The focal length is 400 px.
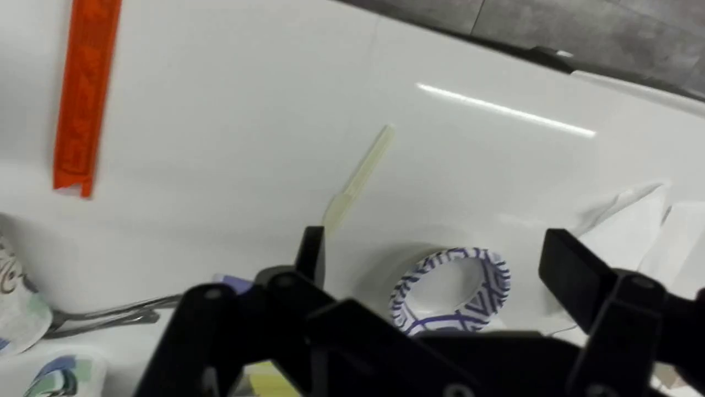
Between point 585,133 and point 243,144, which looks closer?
point 243,144

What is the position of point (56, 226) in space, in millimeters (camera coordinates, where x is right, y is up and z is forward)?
(-271, -24, 366)

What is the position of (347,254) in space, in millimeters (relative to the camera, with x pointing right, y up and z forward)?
(-9, -61, 456)

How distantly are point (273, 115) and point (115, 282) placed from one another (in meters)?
0.24

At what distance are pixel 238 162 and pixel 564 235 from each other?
0.983 ft

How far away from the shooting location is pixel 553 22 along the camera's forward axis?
1064mm

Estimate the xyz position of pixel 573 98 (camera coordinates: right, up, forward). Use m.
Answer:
(0.225, 0.106, 0.419)

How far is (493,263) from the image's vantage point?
1.440 ft

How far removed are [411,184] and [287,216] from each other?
0.13 metres

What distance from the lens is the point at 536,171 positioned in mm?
454

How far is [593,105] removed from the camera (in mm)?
428

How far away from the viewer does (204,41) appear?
0.32 meters

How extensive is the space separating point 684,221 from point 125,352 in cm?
72.3

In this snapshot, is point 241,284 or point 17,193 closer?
point 17,193

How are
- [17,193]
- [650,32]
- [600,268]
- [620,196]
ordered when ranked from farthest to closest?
[650,32] > [620,196] > [17,193] > [600,268]

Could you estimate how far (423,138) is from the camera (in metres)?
0.41

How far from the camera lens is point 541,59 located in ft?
1.36

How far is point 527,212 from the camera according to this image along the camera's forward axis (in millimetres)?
481

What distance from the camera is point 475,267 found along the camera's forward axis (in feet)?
1.59

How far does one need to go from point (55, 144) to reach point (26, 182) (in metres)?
0.05

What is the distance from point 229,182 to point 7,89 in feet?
0.58

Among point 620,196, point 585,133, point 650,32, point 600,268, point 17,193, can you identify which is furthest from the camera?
point 650,32

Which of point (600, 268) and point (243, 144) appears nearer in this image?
point (600, 268)
